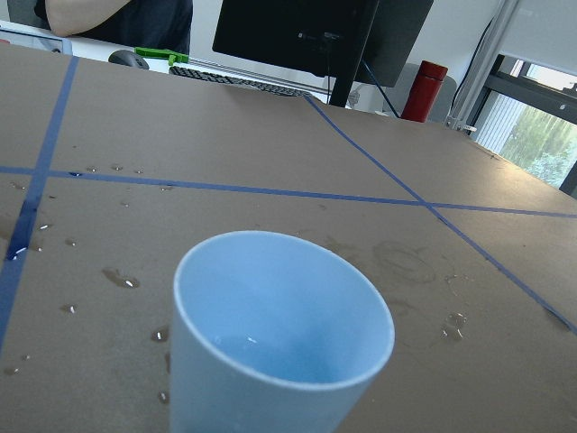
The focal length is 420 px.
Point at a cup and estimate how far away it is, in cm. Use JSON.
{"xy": [283, 333], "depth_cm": 18.9}
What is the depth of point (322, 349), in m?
0.179
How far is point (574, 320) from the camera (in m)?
0.355
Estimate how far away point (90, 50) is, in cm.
109.8
